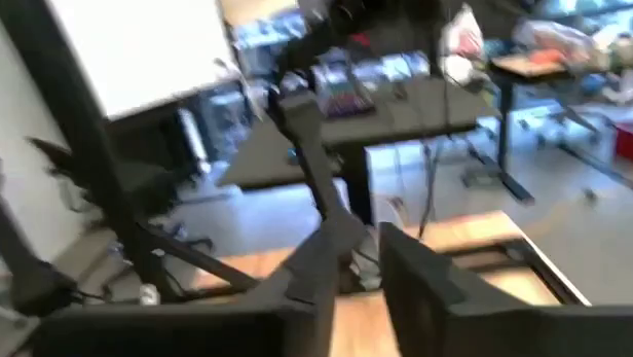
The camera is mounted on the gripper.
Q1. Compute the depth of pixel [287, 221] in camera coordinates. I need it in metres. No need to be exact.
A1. 2.35

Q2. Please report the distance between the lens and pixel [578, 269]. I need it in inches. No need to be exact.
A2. 60

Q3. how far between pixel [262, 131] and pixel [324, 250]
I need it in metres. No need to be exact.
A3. 1.22

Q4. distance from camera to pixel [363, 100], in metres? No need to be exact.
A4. 1.01

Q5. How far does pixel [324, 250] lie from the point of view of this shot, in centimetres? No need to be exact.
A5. 8

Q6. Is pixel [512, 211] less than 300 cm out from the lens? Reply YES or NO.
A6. YES

